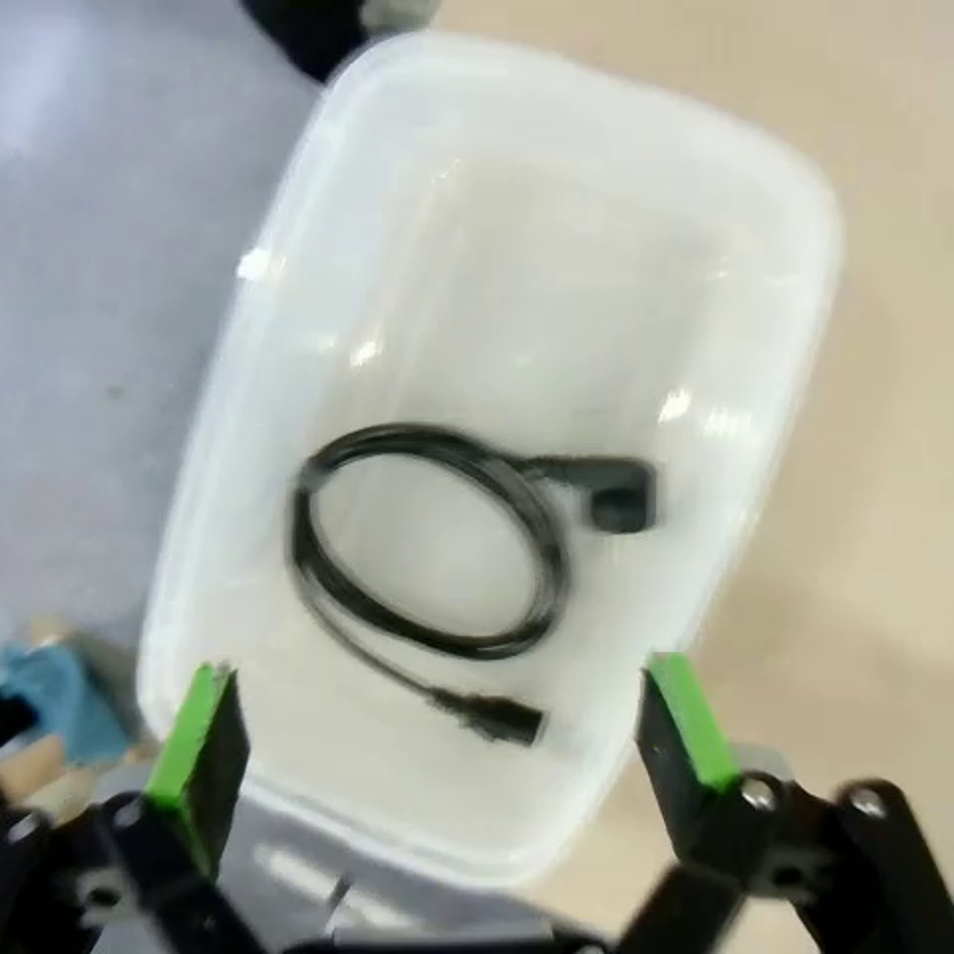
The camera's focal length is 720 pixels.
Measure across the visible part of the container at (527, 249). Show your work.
Physical span ~ 22.5 cm
Edge pixels: (215, 359), (736, 555)
Span in pixels = sqrt((736 - 215)**2 + (555 - 359)**2) = 557 px
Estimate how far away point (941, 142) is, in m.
0.30
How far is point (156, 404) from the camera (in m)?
1.40
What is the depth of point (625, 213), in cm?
33.2
